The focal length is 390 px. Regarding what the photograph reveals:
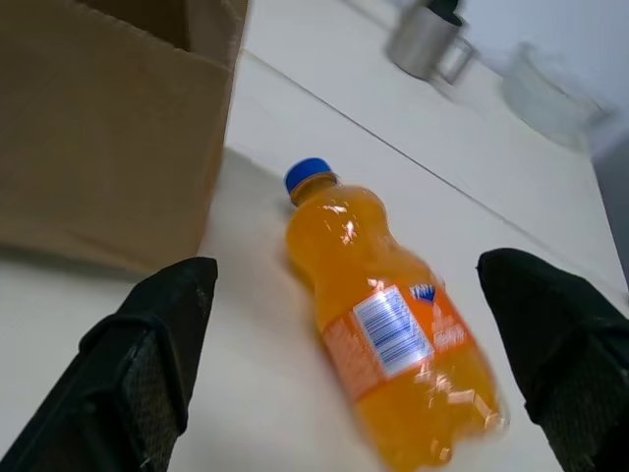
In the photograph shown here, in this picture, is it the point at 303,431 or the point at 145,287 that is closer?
the point at 145,287

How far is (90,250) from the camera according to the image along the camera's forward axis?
0.535 feet

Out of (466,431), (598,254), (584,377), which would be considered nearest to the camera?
(584,377)

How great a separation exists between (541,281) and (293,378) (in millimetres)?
141

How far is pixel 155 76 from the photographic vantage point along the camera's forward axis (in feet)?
0.35

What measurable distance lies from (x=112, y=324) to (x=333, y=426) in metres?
0.15

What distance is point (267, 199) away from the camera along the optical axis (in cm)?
25.8

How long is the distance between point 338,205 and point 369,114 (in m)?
0.23

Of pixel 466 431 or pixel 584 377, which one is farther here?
pixel 466 431

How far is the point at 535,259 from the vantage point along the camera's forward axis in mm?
87

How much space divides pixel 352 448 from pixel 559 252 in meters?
0.32

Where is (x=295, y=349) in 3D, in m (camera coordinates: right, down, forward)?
(-0.009, 0.059, 0.202)

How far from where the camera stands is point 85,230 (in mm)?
154

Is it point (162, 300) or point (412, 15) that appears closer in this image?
point (162, 300)

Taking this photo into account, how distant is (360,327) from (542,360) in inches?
4.33

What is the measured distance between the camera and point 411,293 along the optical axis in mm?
182

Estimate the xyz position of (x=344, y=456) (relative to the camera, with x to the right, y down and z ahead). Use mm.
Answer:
(15, 102, 177)

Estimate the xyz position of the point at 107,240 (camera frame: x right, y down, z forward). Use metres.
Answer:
(-0.085, 0.002, 0.159)

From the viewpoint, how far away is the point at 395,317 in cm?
17.7

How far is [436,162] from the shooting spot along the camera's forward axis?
0.40m

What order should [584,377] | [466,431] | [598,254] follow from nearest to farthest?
[584,377], [466,431], [598,254]

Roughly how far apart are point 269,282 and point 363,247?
0.196ft

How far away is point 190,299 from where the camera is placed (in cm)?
8.2
